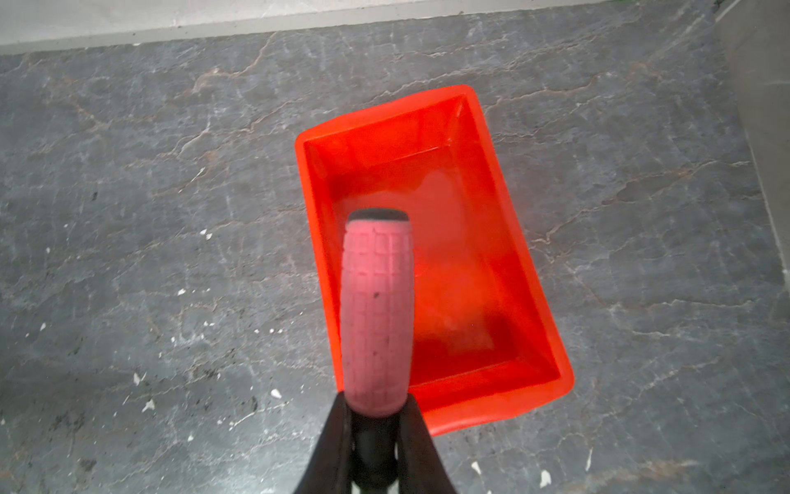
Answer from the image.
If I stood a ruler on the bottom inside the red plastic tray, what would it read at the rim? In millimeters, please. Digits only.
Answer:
59
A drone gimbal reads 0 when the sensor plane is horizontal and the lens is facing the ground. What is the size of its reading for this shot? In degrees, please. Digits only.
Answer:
12
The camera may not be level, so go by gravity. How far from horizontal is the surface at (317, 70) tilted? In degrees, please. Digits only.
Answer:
0
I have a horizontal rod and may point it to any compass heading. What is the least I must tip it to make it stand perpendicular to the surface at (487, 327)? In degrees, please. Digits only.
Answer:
89
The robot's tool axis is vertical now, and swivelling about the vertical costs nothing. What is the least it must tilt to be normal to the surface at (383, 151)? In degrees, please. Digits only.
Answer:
88
